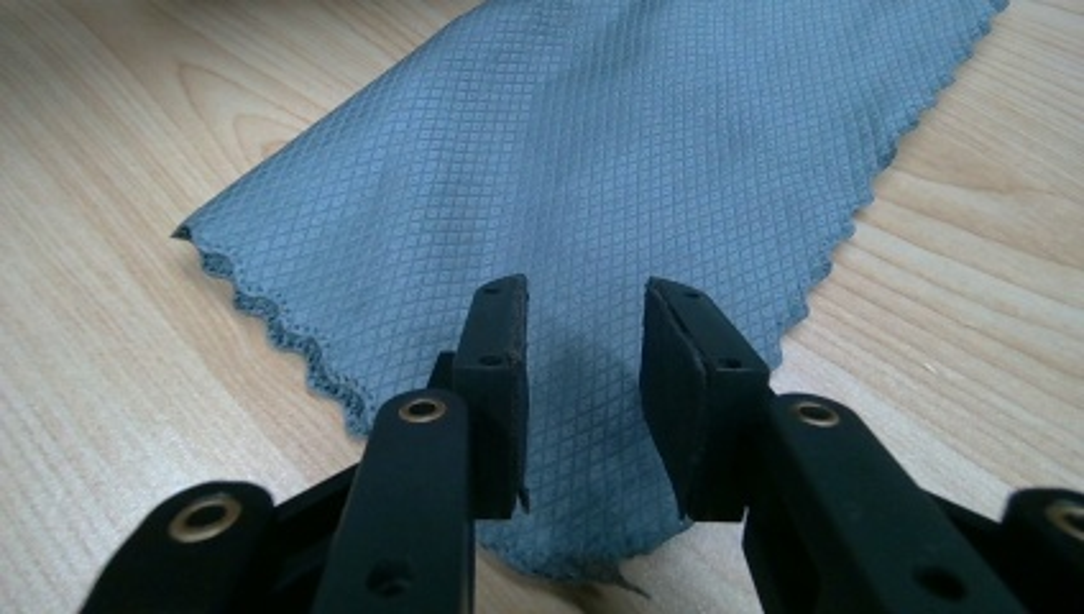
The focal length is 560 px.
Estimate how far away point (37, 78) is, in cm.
15.9
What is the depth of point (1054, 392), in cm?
11.8
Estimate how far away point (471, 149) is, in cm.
14.2
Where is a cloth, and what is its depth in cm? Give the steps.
Position in the image: (599, 144)
Endpoints: (401, 64), (804, 312)
Span in the image = √((804 - 401)² + (312 - 64)²) = 473 px
Actual span ≈ 12.0 cm
Depth = focal length × actual span / span in the image = 560 × 12.0 / 473 = 14.2 cm
